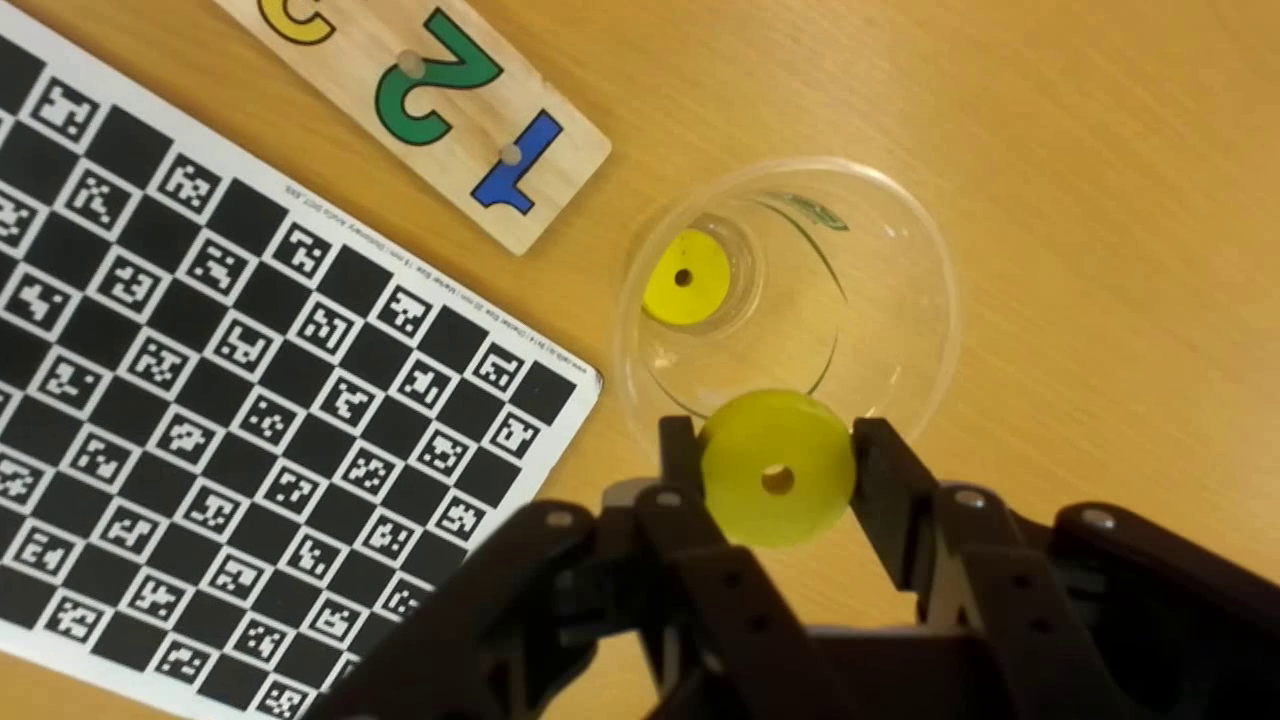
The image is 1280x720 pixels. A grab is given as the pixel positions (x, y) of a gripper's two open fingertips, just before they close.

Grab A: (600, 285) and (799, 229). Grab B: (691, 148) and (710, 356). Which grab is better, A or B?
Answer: B

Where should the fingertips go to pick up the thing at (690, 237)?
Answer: [[655, 174], [701, 345]]

